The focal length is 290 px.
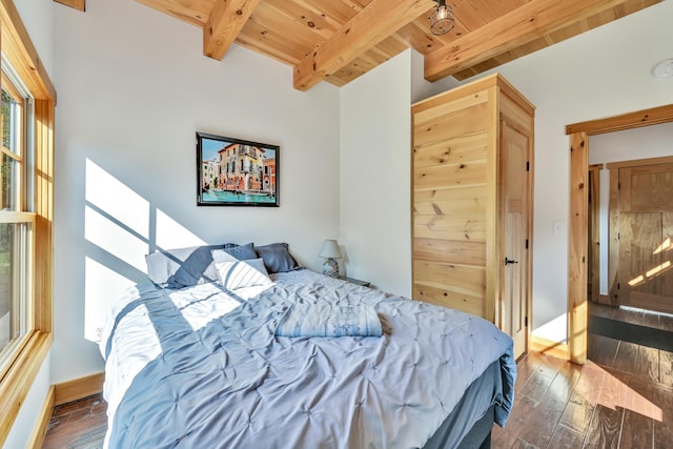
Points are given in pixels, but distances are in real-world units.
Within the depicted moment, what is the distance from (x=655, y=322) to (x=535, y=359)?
2.09m

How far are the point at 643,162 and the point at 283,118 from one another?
4479 mm

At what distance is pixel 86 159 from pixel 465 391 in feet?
8.73

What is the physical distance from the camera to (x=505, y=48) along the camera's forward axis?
2391mm

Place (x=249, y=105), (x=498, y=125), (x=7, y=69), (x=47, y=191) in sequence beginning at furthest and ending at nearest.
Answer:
(x=249, y=105)
(x=498, y=125)
(x=47, y=191)
(x=7, y=69)

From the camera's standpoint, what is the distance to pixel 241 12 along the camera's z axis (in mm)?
2035

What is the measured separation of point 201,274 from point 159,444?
5.35 ft

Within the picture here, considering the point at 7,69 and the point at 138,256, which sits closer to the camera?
the point at 7,69

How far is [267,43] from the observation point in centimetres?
274

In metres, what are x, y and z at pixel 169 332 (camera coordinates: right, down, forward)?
(-0.73, 0.48, 1.29)

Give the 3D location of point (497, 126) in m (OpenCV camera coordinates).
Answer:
(1.19, -0.72, 2.15)

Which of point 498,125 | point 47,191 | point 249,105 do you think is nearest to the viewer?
point 47,191

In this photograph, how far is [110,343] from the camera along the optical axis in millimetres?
1504

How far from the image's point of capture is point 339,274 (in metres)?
3.28

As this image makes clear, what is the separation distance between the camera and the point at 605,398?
201 cm

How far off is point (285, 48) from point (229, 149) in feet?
3.74

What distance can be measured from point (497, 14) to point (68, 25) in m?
3.11

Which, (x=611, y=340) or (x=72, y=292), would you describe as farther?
(x=611, y=340)

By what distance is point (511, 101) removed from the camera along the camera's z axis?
2.40 m

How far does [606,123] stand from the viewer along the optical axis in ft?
7.86

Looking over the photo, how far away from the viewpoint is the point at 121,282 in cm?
216

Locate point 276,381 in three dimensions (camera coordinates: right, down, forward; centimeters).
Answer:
(-19, 50, 92)

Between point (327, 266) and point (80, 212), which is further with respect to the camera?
point (327, 266)
